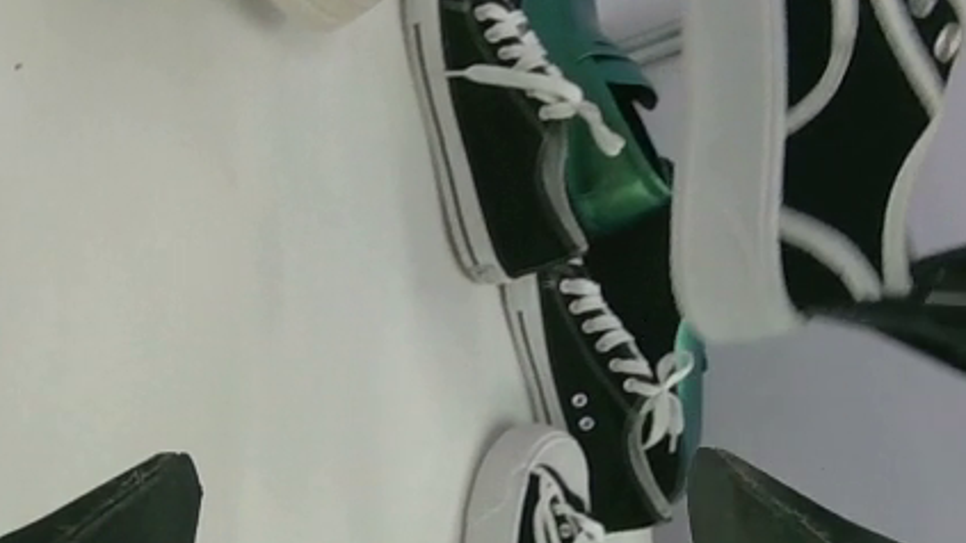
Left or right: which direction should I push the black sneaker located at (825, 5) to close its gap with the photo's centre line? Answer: Left
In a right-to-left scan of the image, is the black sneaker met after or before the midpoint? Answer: Before
